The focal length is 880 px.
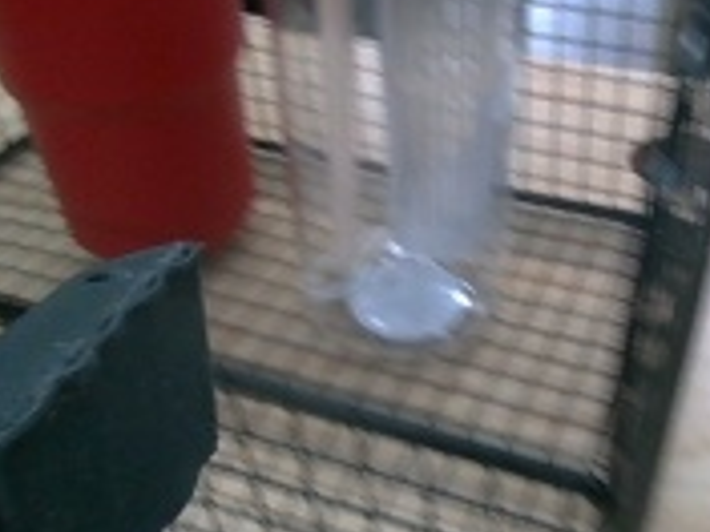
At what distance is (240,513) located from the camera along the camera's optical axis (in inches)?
9.49

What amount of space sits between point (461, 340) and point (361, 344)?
3.9 cm

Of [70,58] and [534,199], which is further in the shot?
[534,199]

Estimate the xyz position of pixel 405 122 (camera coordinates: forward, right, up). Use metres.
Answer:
(0.235, 0.014, 0.038)

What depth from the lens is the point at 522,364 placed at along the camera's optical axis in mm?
297

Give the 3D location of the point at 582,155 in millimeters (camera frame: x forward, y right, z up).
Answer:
(394, 106, 51)

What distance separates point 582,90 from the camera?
44.4 cm

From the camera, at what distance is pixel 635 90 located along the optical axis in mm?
439

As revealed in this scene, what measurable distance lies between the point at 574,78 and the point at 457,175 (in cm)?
24.2

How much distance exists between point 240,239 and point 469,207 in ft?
0.465

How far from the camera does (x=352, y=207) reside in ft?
0.838

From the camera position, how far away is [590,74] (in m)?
0.456

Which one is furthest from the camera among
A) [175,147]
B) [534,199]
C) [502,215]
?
[534,199]

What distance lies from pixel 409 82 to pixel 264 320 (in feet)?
0.432

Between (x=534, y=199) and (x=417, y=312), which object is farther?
(x=534, y=199)

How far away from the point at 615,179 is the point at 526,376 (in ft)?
0.417

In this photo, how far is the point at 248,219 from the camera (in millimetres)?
381

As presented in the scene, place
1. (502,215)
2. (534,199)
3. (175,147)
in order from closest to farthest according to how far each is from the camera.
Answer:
(502,215) → (175,147) → (534,199)

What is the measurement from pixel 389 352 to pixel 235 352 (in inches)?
2.12

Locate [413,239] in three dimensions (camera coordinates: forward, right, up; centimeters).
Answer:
(25.8, 1.8, 0.8)

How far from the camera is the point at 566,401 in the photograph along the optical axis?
28.2 centimetres

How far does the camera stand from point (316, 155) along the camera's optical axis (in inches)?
9.93
